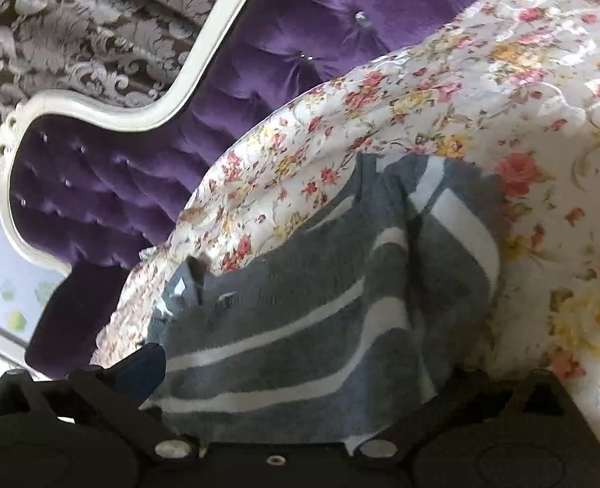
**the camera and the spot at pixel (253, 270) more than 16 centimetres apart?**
Yes

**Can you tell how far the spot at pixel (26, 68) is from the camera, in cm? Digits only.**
53.0

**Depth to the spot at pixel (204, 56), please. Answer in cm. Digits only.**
44.3

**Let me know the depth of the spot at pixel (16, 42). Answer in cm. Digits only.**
40.7

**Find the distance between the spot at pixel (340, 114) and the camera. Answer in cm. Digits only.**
32.6

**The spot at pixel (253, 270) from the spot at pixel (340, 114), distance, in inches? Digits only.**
7.1

